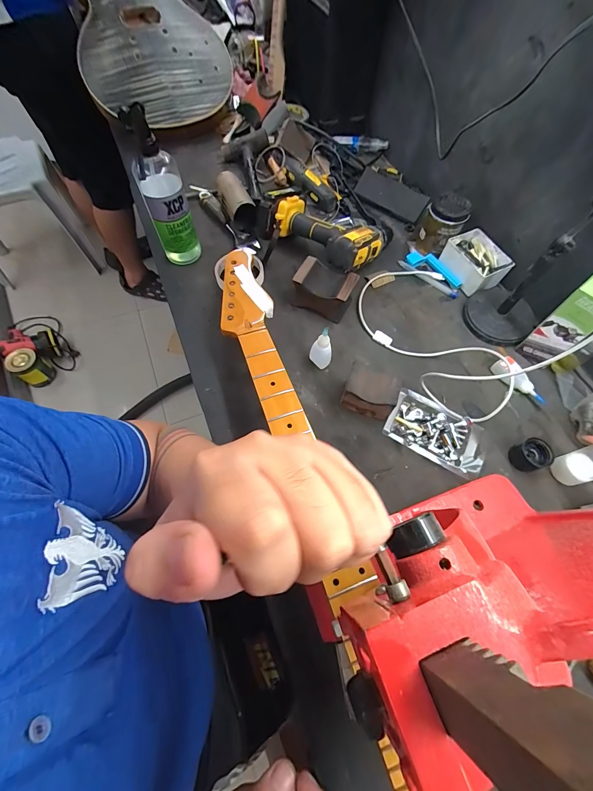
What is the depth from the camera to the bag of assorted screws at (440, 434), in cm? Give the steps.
Edges: (391, 411), (484, 460)
Physical span across the view ~ 15.1 cm
Span in pixels = sqrt((484 - 391)**2 + (460 - 411)**2) = 105 px
Focal length ~ 320 px
Distance from the camera = focal length * physical span / span in pixels = 320 * 15.1 / 105 = 46.0 cm
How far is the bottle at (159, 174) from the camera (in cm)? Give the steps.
Edges: (128, 105), (192, 264)
Physical span across the view ~ 26.8 cm
Span in pixels = sqrt((192 - 128)**2 + (264 - 105)**2) = 171 px
Distance from the camera = focal length * physical span / span in pixels = 320 * 26.8 / 171 = 50.2 cm
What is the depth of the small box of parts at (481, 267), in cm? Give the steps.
Edges: (449, 238), (496, 285)
Physical span across the view ~ 12.2 cm
Span in pixels = sqrt((496 - 449)**2 + (285 - 238)**2) = 66 px
Distance from the camera = focal length * physical span / span in pixels = 320 * 12.2 / 66 = 59.2 cm
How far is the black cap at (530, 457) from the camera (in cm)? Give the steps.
Edges: (507, 456), (553, 456)
Physical span across the view ~ 6.4 cm
Span in pixels = 553 - 507 = 46 px
Distance from the camera = focal length * physical span / span in pixels = 320 * 6.4 / 46 = 44.5 cm
